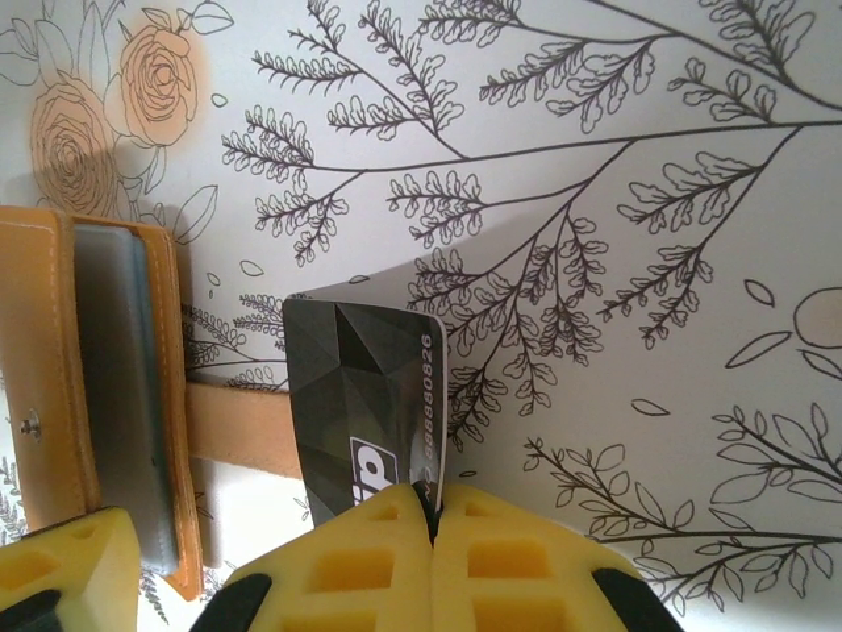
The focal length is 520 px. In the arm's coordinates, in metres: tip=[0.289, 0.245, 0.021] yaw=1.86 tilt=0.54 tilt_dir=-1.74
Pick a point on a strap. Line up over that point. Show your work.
Strap: at (244, 428)
Spot straight below the gripper: (458, 481)
Offset right in the image ~ -0.057 m
Offset up in the image ~ 0.001 m
Image right, in the arm's axes = (cos(yaw), sin(yaw)) = (cos(1.86), sin(1.86)) = (-0.285, 0.958)
Image up, in the arm's axes = (-sin(yaw), cos(yaw)) = (-0.958, -0.285)
Move = offset right * image right + offset up * image up = -0.057 * (-0.285, 0.958) + 0.001 * (-0.958, -0.285) = (0.015, -0.055) m
Target = tip + move = (0.289, 0.245) + (0.015, -0.055) = (0.304, 0.190) m
Distance to move = sqrt(0.015**2 + (-0.055)**2) = 0.057 m
Already lined up (within 0.02 m)? 0.057 >= 0.02, so no
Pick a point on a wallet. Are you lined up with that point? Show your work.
Wallet: at (46, 382)
Spot straight below the gripper: (458, 481)
Offset right in the image ~ -0.091 m
Offset up in the image ~ 0.017 m
Image right, in the arm's axes = (cos(yaw), sin(yaw)) = (cos(1.86), sin(1.86)) = (-0.285, 0.958)
Image up, in the arm's axes = (-sin(yaw), cos(yaw)) = (-0.958, -0.285)
Move = offset right * image right + offset up * image up = -0.091 * (-0.285, 0.958) + 0.017 * (-0.958, -0.285) = (0.010, -0.092) m
Target = tip + move = (0.289, 0.245) + (0.010, -0.092) = (0.299, 0.153) m
Distance to move = sqrt(0.010**2 + (-0.092)**2) = 0.093 m
Lined up (within 0.02 m)? 0.093 >= 0.02, so no
